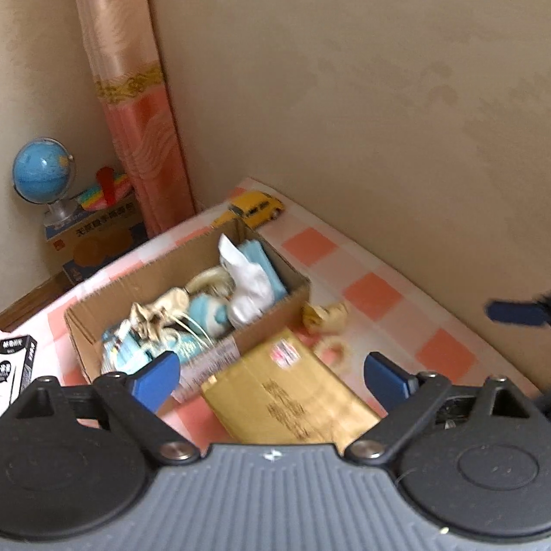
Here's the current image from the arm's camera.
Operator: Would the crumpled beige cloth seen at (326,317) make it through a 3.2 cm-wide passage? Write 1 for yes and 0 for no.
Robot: 0
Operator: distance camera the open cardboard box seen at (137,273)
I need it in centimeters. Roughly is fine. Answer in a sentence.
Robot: Looking through the camera, the open cardboard box seen at (137,273) is about 33 cm away.
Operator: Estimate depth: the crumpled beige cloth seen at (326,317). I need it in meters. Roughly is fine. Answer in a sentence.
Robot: The range from the camera to the crumpled beige cloth seen at (326,317) is 0.30 m.
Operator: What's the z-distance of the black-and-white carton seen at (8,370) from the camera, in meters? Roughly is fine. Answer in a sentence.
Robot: The camera is separated from the black-and-white carton seen at (8,370) by 0.30 m.
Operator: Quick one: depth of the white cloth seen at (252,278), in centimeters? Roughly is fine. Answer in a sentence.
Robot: The range from the camera to the white cloth seen at (252,278) is 28 cm.
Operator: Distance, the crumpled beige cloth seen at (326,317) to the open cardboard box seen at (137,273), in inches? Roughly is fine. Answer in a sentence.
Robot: The vector from the crumpled beige cloth seen at (326,317) to the open cardboard box seen at (137,273) has a length of 8 in.
